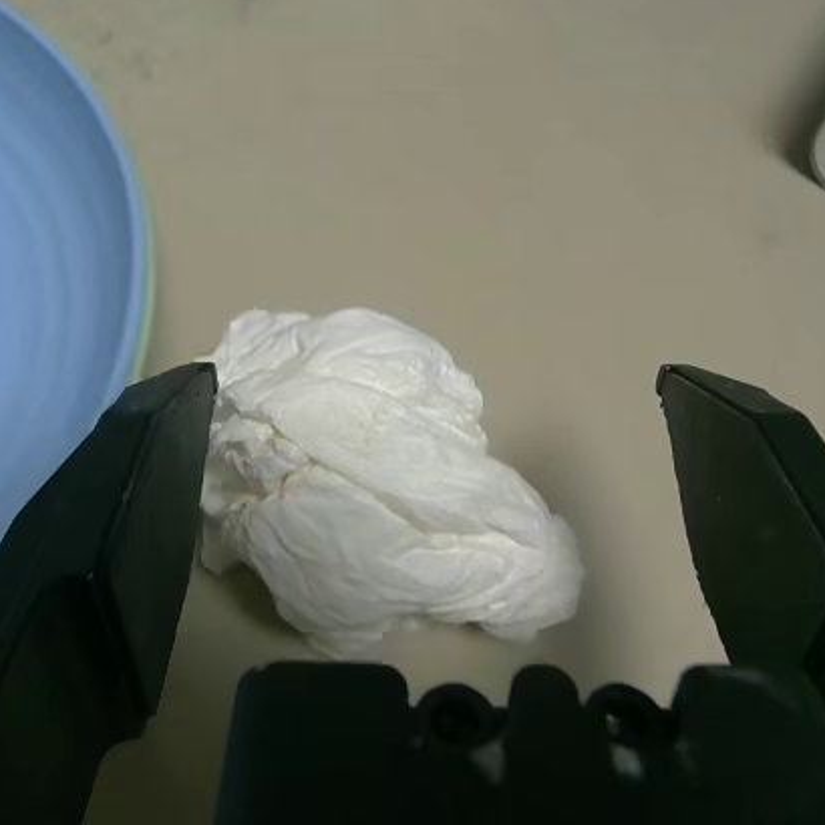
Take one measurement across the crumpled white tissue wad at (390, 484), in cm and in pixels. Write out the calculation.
Physical size ≈ 5.2 cm
Endpoints: (387, 314), (393, 627)
Size in pixels = √((393 - 387)² + (627 - 314)²) = 313 px
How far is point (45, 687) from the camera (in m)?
0.072
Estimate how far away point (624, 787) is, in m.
0.055
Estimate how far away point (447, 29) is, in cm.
24.0
